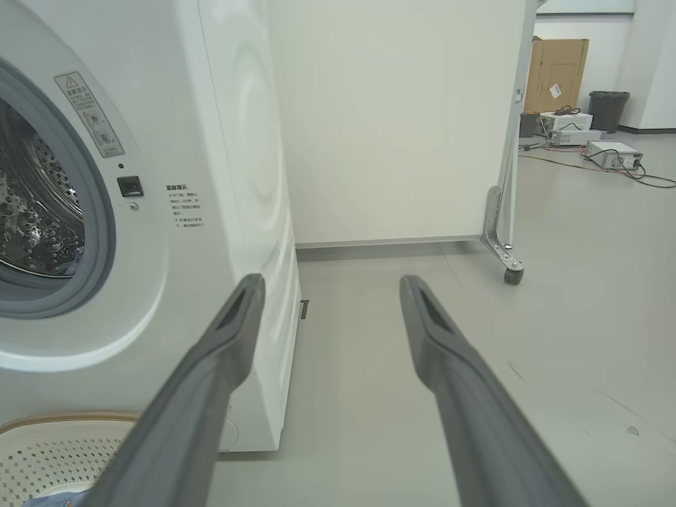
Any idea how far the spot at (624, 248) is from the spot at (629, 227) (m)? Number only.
0.2

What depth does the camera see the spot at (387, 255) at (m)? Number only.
1.2

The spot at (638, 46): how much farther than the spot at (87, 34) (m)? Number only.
2.6

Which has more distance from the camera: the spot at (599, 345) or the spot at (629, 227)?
spot at (629, 227)

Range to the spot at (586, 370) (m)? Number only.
0.7

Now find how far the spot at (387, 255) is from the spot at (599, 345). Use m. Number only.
0.6

